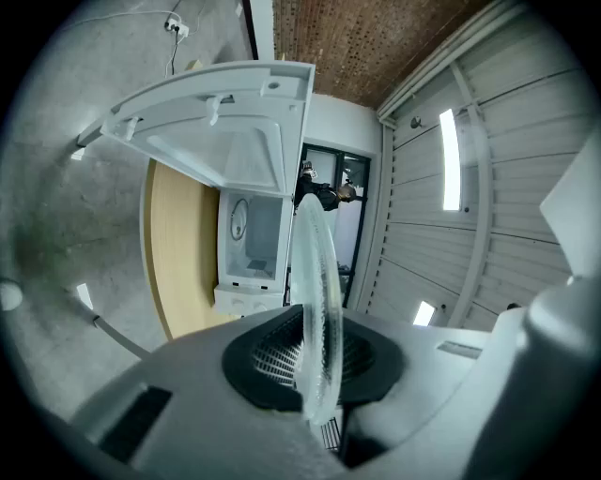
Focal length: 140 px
Operator: Locate the open microwave with one point.
Robot: (252, 243)
Operator: Is point (421, 262) less than 3 feet from the camera?
Robot: No.
Operator: Distance of point (383, 244) from the lens? A rough figure will do. Tell me briefly.
Robot: Point (383, 244) sits 9 feet from the camera.
